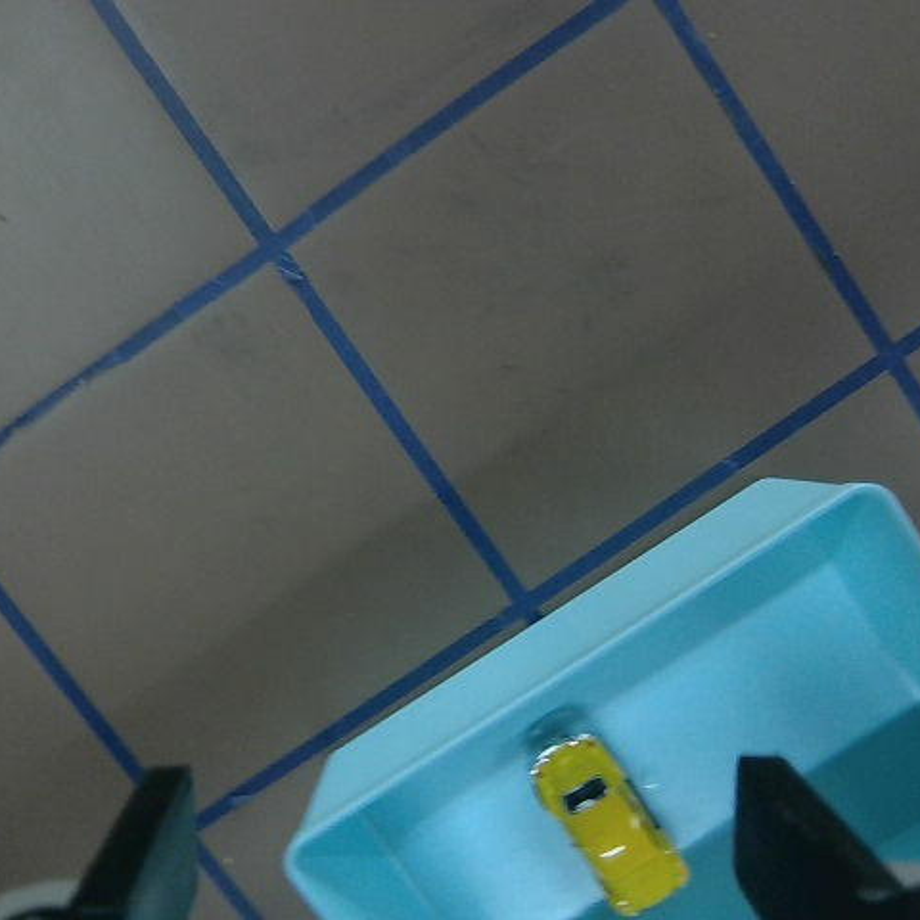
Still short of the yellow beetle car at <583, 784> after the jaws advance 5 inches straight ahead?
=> yep
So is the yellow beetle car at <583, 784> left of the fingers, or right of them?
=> Right!
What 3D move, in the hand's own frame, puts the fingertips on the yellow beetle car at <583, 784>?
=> 3.5 inches right; 5.6 inches down; 11.8 inches forward
